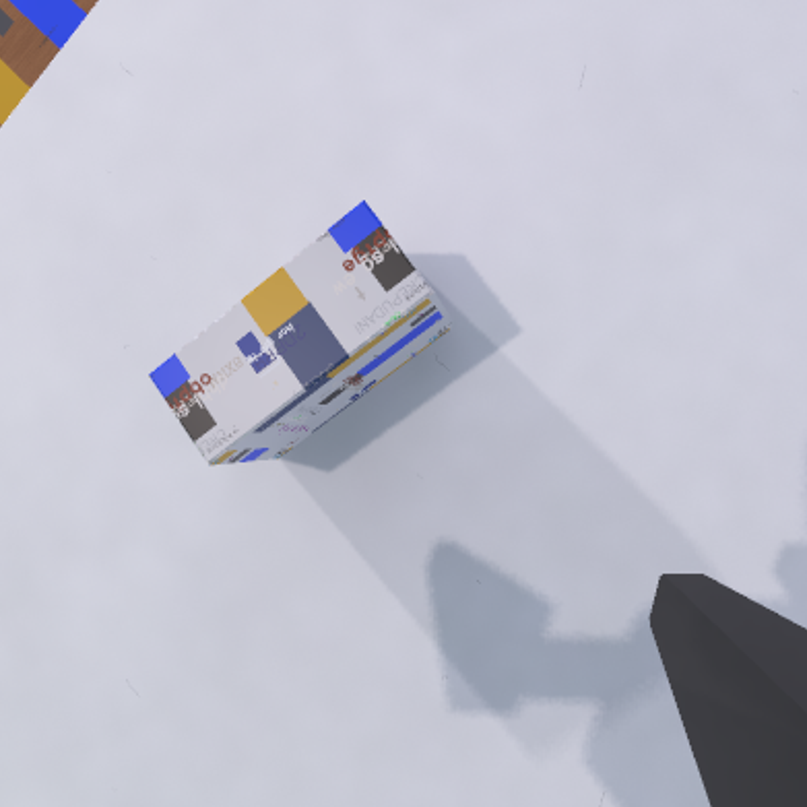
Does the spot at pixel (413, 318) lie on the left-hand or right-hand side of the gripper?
Right.
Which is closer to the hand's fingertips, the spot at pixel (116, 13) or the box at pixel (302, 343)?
The box.
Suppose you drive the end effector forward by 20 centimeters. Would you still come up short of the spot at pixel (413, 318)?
No.
